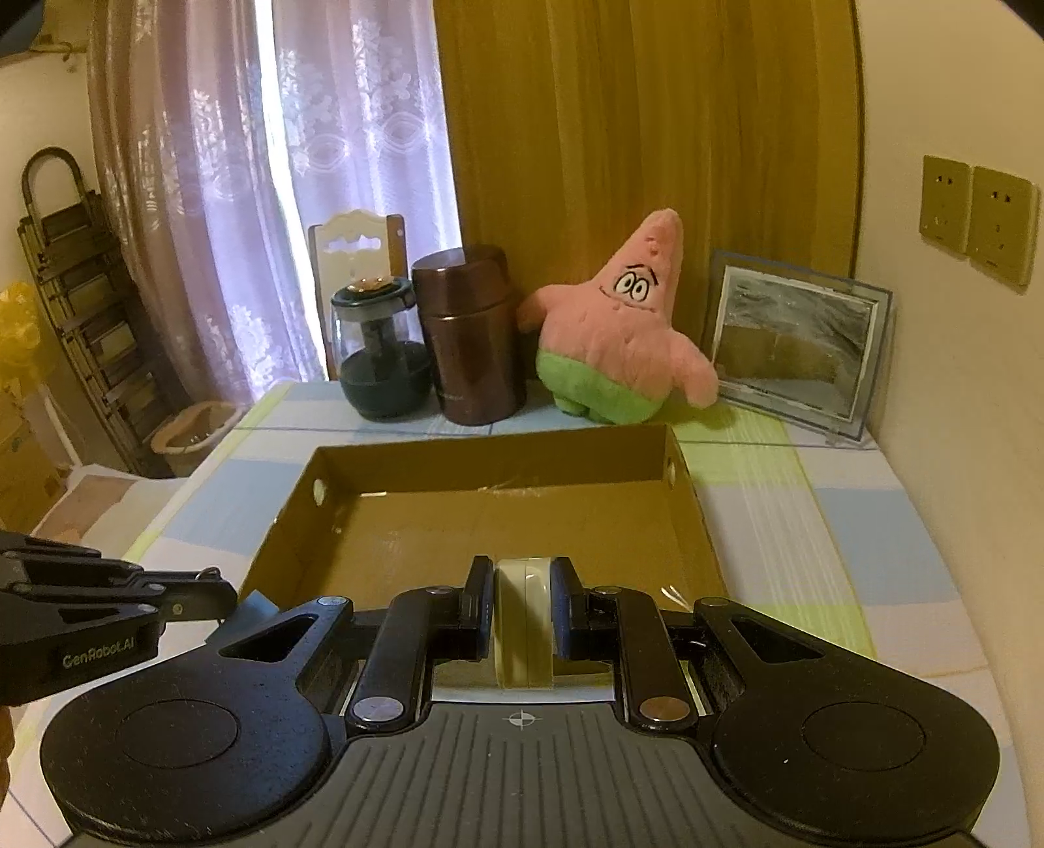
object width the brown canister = 10.4 cm
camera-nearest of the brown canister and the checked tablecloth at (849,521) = the checked tablecloth
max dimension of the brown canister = 20.6 cm
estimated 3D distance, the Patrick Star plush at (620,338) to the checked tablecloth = 28.5 cm
